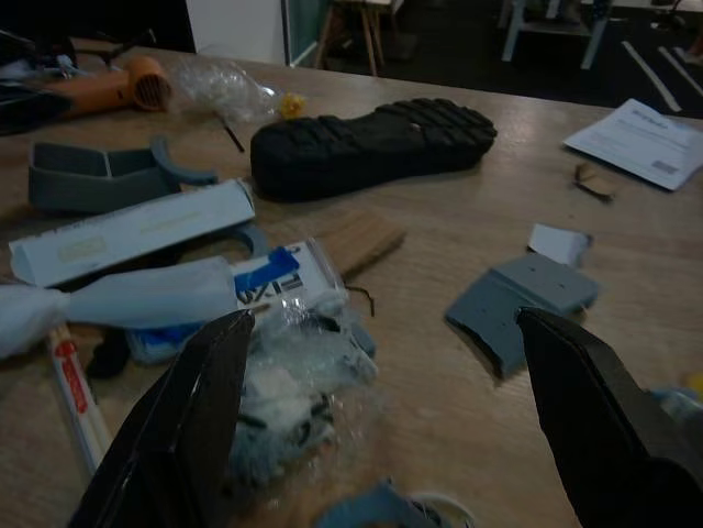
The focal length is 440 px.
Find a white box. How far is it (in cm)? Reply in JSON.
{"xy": [131, 232], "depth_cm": 25.5}
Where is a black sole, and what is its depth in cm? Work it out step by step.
Location: (369, 138)
Edges: (251, 164), (497, 131)
Apparent size = sqrt((497 - 251)**2 + (164 - 131)**2) = 248 px
Physical size ~ 19.1 cm
Distance = focal length * physical size / apparent size = 440 * 19.1 / 248 = 33.9 cm
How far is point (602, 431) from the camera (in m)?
0.070
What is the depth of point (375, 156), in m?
0.316
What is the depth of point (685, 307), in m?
0.234
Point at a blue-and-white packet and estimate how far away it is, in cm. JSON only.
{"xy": [259, 288], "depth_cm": 22.7}
